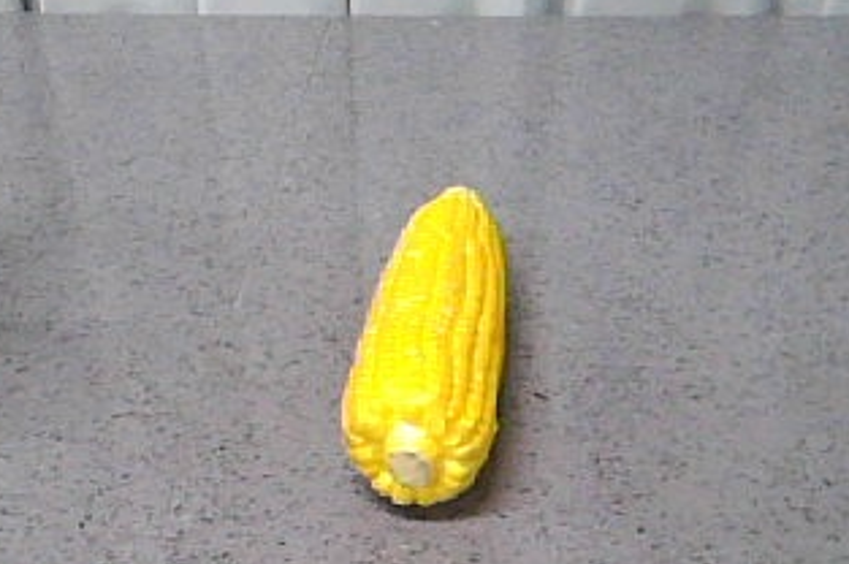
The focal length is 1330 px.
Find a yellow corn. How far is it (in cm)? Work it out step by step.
Location: (424, 378)
Edge pixels: (361, 339), (502, 351)
Apparent size = √((502 - 361)² + (351 - 339)²) = 142 px
Real size ≈ 4.9 cm
Depth = focal length × real size / apparent size = 1330 × 4.9 / 142 = 45.9 cm
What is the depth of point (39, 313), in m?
0.549
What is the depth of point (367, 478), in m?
0.455
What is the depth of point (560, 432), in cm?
47.0
